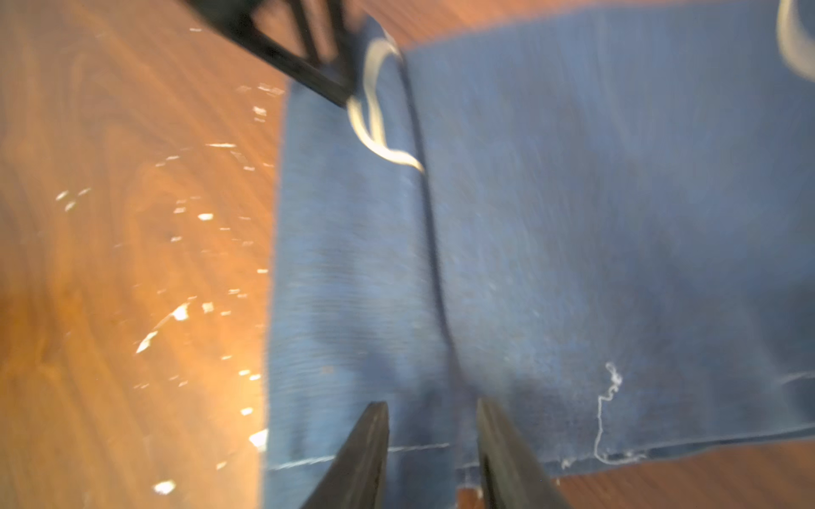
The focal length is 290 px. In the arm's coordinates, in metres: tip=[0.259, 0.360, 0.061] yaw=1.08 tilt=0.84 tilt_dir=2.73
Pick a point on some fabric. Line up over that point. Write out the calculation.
Fabric: at (584, 276)
Where the gripper would land: (417, 409)
Gap right in the image ≈ 0.077 m
Gap up in the image ≈ 0.053 m
Image right, in the arm's axes = (cos(yaw), sin(yaw)) = (cos(1.08), sin(1.08)) = (0.471, 0.882)
Image up, in the arm's axes = (-sin(yaw), cos(yaw)) = (-0.882, 0.471)
Move = gap right × image right + gap up × image up = 0.077 × (0.471, 0.882) + 0.053 × (-0.882, 0.471) = (-0.010, 0.093) m
Goal = tip + move = (0.259, 0.360) + (-0.010, 0.093) = (0.249, 0.453) m
Distance to move = √((-0.010)² + 0.093²) = 0.094 m
Lined up to begin with (within 0.02 m)? 0.094 ≥ 0.02, so no
